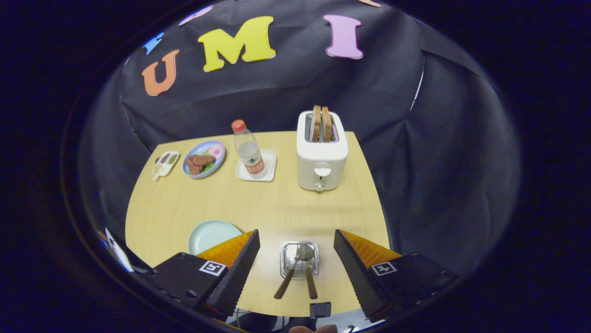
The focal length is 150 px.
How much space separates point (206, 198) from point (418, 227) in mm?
923

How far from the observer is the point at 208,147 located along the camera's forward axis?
0.553m

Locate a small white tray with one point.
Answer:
[165, 163]

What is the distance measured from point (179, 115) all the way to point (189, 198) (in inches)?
22.42

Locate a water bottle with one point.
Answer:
[248, 150]

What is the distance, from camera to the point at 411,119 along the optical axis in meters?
0.551

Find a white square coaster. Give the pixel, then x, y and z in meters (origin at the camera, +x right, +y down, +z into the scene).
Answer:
(269, 163), at (-0.105, -0.026, 0.510)

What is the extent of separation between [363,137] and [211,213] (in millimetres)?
807

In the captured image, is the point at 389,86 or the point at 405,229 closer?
the point at 389,86

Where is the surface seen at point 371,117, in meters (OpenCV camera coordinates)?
(0.362, -0.298, 0.643)

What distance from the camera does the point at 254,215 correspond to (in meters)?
0.392

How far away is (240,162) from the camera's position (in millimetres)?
515

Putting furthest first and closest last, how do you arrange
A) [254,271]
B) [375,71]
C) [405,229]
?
[405,229] → [375,71] → [254,271]

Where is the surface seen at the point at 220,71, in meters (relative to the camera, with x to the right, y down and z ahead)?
(-0.354, -0.499, 0.439)

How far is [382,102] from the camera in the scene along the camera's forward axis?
1.845ft

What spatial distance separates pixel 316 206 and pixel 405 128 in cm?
66.3

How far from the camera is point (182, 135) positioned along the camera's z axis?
68.6cm

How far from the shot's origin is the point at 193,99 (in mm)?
521

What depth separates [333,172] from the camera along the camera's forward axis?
355 mm

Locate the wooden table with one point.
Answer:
(277, 203)

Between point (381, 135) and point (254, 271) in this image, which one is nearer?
point (254, 271)
